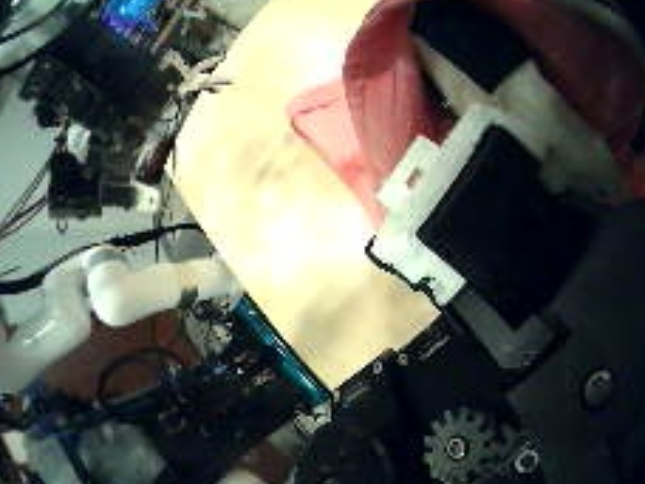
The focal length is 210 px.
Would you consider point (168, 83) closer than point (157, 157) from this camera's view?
Yes

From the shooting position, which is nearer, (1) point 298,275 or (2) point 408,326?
(2) point 408,326

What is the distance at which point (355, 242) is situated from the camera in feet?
1.067

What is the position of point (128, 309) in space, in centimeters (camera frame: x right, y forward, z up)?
(-31.3, 25.4, -11.0)

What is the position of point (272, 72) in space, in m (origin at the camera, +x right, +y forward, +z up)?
(-0.102, 0.380, 0.371)

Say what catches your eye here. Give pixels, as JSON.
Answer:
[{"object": "garment", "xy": [383, 75]}]

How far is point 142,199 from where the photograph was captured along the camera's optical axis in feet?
0.587

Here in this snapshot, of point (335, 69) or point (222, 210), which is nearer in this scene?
point (335, 69)

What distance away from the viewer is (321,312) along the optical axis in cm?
35.4

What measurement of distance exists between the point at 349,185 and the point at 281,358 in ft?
1.339

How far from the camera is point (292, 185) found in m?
0.368

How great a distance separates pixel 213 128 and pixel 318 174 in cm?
34.2

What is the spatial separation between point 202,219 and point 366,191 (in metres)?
0.412

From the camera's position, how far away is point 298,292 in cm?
37.3

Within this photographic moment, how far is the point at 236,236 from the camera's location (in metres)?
0.435

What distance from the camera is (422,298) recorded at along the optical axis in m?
0.284

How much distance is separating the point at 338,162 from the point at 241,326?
46.5cm

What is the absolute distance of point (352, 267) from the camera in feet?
1.078
